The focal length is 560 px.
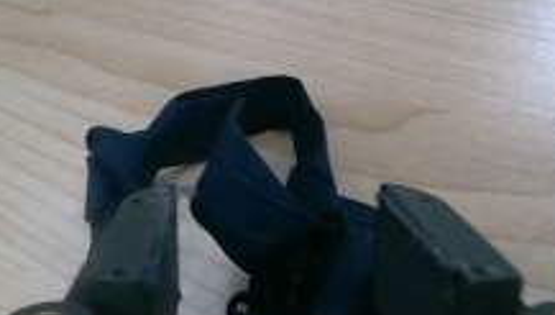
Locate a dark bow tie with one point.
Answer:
(269,213)

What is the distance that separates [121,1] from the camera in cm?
19.7

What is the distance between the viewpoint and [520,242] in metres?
0.128

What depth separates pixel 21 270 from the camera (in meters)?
0.134

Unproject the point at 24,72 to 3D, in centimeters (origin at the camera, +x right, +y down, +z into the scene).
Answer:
(-8.3, -2.8, 17.9)

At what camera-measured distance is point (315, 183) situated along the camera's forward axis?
118 millimetres

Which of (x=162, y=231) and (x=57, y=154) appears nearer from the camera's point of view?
(x=162, y=231)

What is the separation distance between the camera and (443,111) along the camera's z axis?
0.504 feet

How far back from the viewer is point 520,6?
6.93 inches

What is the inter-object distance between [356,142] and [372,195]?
19 mm

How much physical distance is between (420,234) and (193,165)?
80 mm

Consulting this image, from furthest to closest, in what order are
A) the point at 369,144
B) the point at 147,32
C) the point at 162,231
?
the point at 147,32
the point at 369,144
the point at 162,231

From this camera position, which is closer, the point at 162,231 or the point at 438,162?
the point at 162,231

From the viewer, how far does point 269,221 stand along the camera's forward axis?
0.308ft

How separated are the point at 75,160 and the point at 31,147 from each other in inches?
0.63

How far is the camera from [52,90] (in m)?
0.173

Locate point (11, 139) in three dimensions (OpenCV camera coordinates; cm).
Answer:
(-8.0, -0.5, 16.2)

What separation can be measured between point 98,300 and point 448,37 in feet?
0.449
